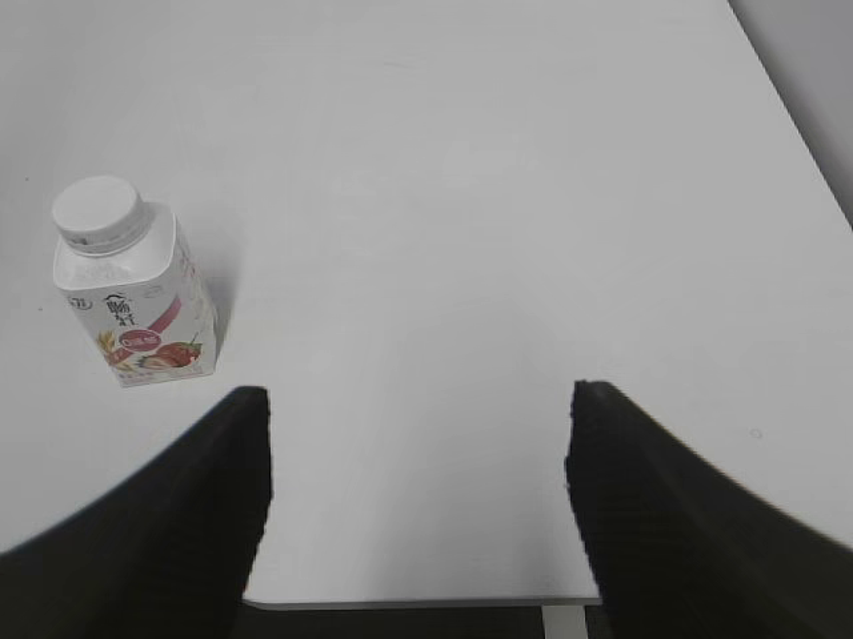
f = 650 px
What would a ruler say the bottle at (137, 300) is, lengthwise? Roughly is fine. Roughly 122 mm at its longest.
